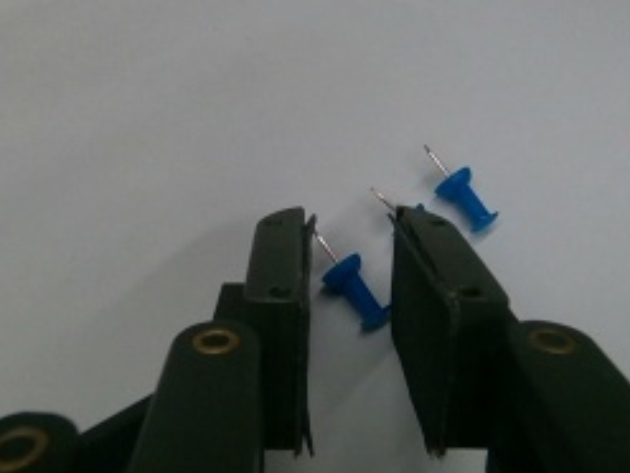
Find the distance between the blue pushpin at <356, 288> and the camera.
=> approx. 114 millimetres
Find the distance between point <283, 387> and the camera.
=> approx. 75 millimetres
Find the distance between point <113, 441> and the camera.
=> approx. 63 millimetres
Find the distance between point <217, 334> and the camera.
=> approx. 71 millimetres
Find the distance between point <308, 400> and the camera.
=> approx. 104 millimetres
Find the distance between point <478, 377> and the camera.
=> approx. 74 millimetres
